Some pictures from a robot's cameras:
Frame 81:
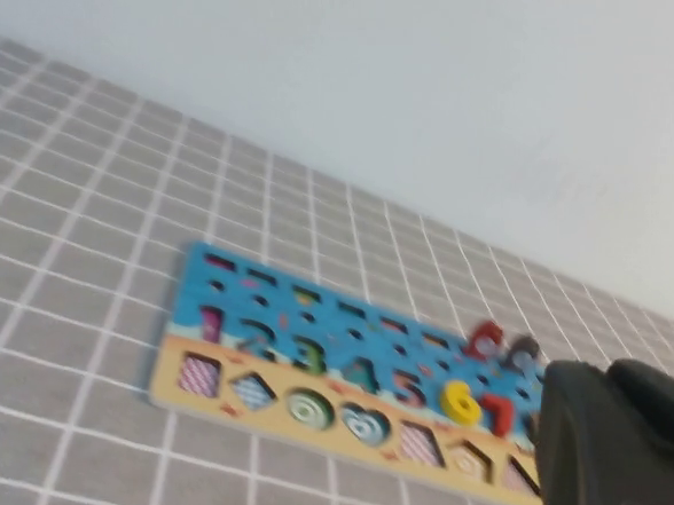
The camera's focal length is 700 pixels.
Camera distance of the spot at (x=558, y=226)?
0.797 m.
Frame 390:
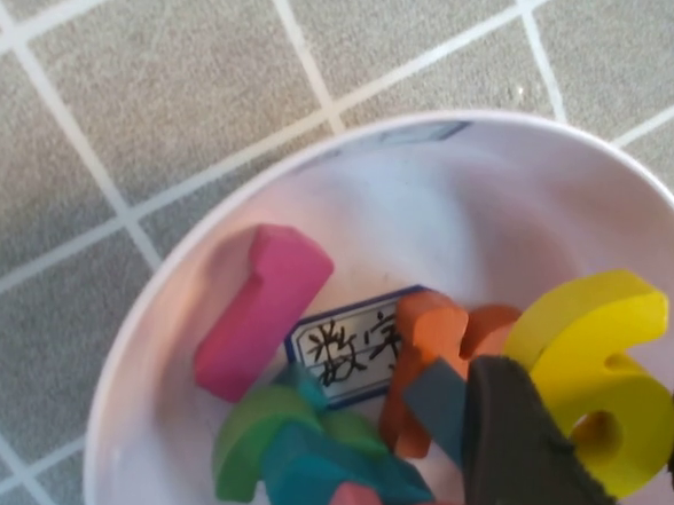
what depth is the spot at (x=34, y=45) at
0.134 m.
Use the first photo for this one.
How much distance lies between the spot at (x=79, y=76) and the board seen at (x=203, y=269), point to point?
0.311 m.
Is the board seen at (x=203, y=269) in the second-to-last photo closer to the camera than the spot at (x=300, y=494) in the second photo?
No.
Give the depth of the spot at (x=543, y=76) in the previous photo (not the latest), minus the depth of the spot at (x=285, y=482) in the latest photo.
0.575 m.
